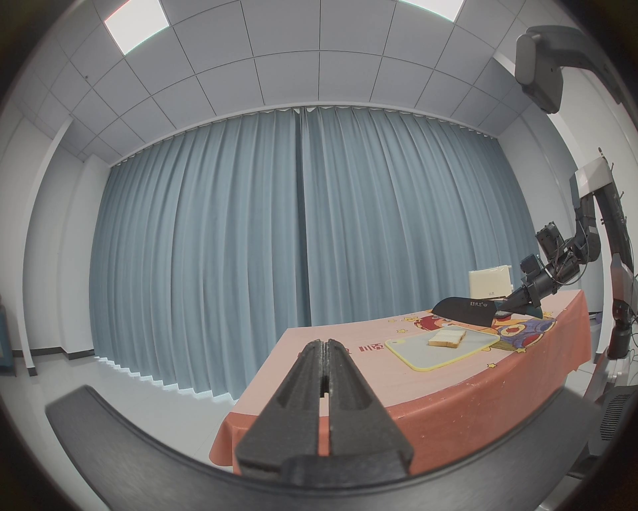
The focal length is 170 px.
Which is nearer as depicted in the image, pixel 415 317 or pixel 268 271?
pixel 415 317

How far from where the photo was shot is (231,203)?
1357 millimetres

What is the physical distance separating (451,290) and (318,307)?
45.74 inches

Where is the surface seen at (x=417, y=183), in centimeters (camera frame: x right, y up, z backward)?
(94.3, 68.0, -144.1)

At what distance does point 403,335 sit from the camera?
1.566 ft

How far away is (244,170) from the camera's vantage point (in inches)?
56.03

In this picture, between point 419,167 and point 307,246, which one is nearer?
point 307,246

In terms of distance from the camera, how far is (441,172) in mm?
1474

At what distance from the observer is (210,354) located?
1125mm

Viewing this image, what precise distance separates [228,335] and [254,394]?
117.8 centimetres

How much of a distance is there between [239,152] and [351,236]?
53.32 inches

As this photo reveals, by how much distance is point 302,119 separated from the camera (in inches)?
60.98

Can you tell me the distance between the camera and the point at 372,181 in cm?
143.0

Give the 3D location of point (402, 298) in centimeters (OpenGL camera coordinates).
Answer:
(65.7, -34.2, -125.3)

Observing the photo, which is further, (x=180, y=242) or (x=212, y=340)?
(x=180, y=242)

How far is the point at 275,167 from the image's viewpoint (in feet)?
4.681

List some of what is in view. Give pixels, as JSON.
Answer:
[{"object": "knife", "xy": [469, 309]}]

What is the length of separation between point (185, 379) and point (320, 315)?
1.378 m
